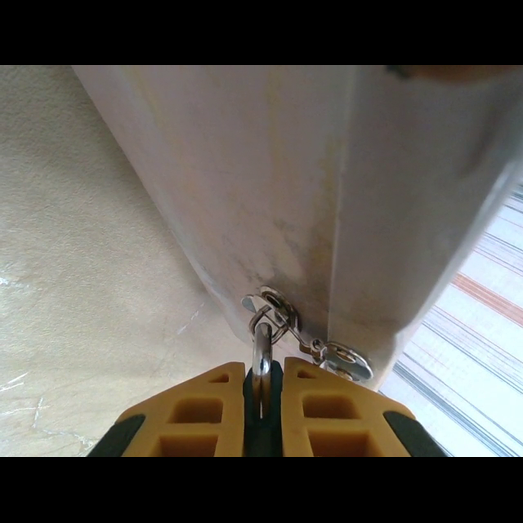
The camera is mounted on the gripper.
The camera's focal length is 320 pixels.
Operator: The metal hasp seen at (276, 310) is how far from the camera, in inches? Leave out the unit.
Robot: 3.5
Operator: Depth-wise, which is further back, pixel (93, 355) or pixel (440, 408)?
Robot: pixel (440, 408)
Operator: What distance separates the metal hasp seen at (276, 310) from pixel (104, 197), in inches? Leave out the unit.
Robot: 3.0
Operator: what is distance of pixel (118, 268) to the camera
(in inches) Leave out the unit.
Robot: 5.4
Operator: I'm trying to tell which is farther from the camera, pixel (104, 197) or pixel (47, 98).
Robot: pixel (104, 197)
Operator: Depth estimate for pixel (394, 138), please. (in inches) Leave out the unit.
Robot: 1.6
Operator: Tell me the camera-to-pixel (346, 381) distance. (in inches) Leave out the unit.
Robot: 3.0
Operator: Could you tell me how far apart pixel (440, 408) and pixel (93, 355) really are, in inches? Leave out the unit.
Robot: 26.7
